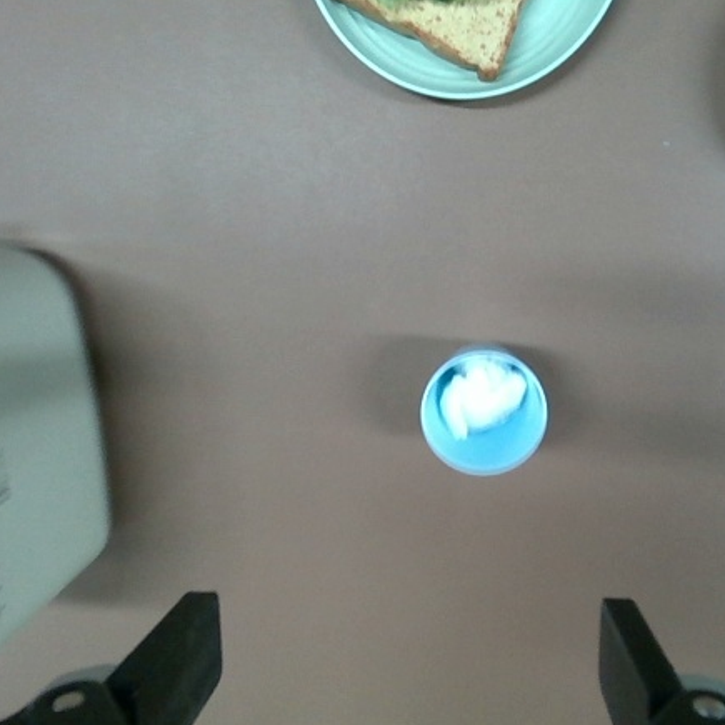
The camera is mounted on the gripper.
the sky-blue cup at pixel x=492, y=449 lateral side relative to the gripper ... Right
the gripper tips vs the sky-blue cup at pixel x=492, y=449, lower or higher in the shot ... Lower
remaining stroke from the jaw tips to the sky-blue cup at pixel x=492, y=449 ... 26.3 centimeters
